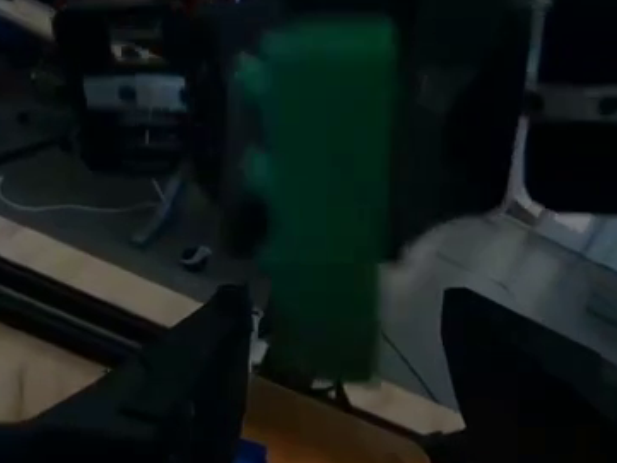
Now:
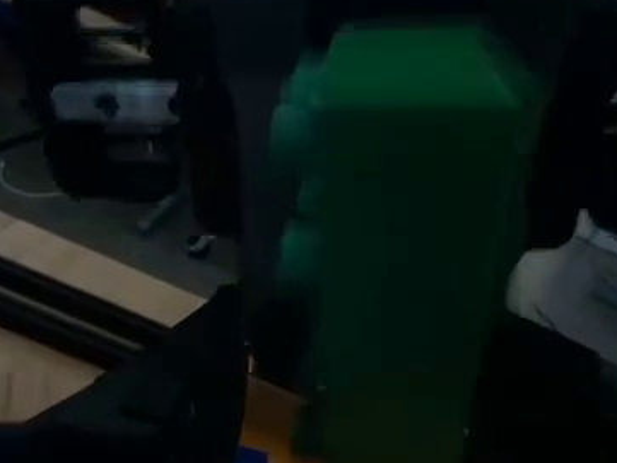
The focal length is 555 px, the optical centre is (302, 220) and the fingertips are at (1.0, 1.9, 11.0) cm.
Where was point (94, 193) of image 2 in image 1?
[114, 172]
